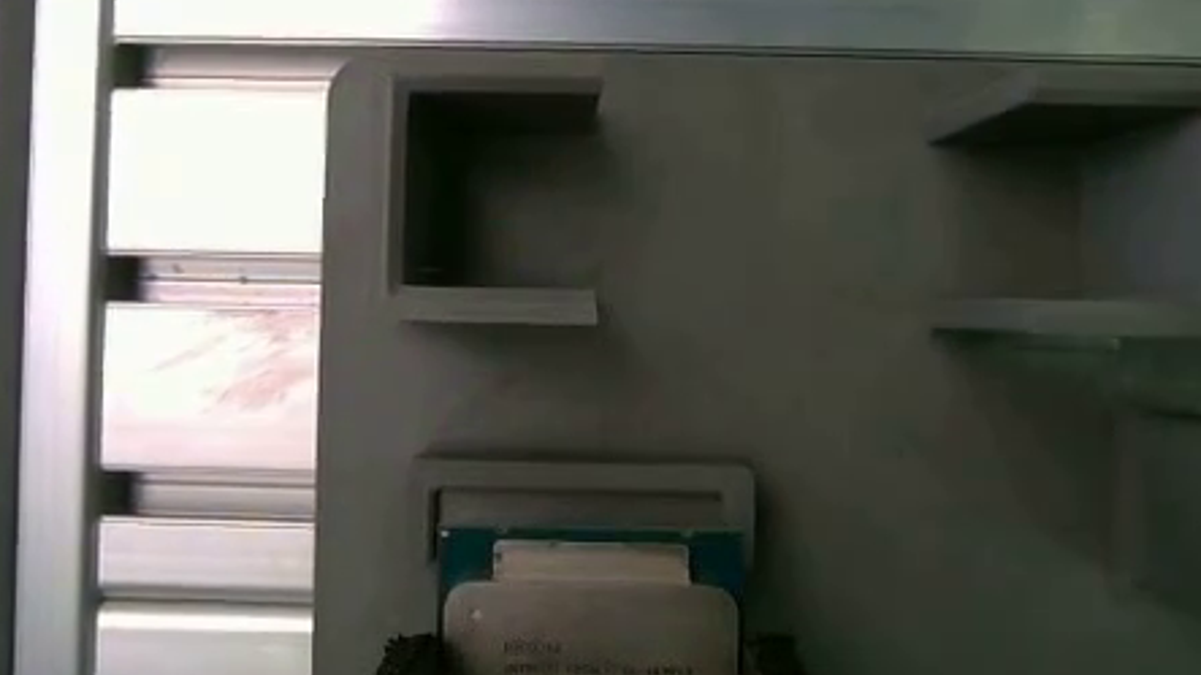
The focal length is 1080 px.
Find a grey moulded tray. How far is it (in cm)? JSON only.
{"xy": [1099, 193], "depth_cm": 18.2}
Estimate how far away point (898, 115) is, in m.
0.191
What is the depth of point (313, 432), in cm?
19.8
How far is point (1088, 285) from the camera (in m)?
0.186
